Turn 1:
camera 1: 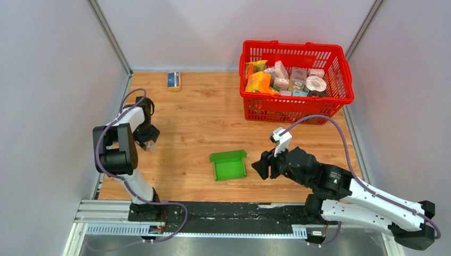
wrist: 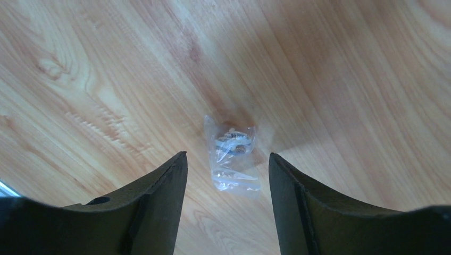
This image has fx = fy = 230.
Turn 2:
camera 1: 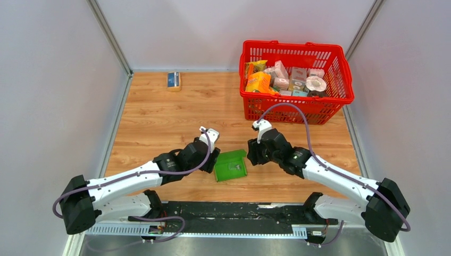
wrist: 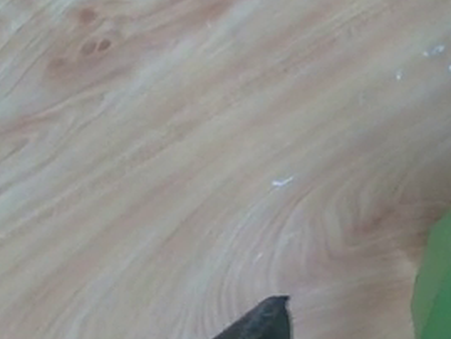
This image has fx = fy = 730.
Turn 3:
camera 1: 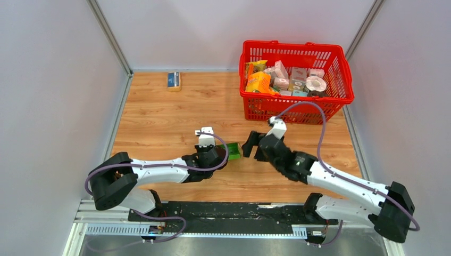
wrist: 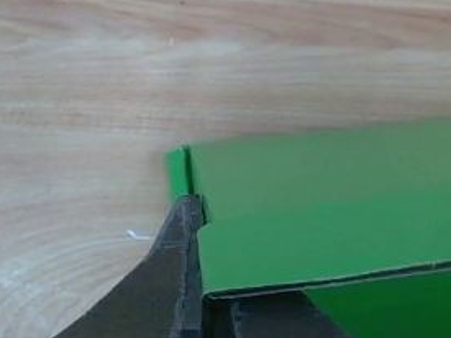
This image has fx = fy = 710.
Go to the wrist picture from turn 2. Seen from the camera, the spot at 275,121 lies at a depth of 24.7 cm.
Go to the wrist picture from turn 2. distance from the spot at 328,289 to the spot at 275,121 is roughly 5.8 cm
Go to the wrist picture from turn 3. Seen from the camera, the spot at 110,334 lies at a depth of 8.1 cm.
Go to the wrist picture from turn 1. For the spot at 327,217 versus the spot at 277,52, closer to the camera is the spot at 327,217.
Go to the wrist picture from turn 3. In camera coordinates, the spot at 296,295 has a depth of 9.6 cm.
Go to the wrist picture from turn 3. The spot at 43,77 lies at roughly 20.3 cm from the camera.
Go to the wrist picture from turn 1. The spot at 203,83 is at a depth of 13.7 cm.
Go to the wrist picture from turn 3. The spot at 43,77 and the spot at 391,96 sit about 10.2 cm from each other.
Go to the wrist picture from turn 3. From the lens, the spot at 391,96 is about 21.1 cm away.
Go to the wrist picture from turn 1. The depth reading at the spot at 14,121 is 18.3 cm.
